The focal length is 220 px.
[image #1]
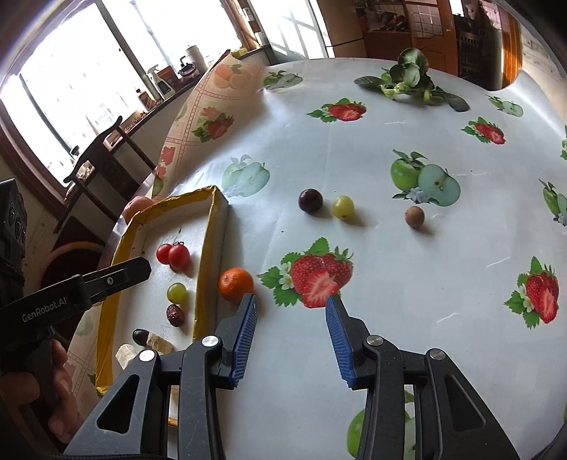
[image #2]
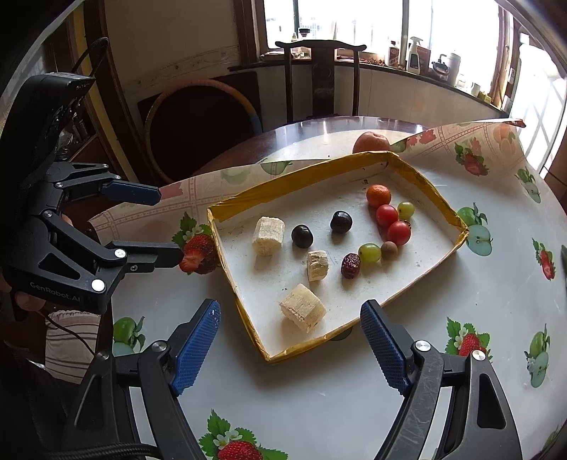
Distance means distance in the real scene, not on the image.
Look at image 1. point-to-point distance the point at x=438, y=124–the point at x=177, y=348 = 19 in
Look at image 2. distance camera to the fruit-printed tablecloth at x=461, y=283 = 9 in
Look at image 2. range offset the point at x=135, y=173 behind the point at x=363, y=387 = 37 in
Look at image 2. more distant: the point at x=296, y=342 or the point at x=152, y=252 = the point at x=296, y=342
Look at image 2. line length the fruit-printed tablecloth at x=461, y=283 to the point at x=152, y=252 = 13 in
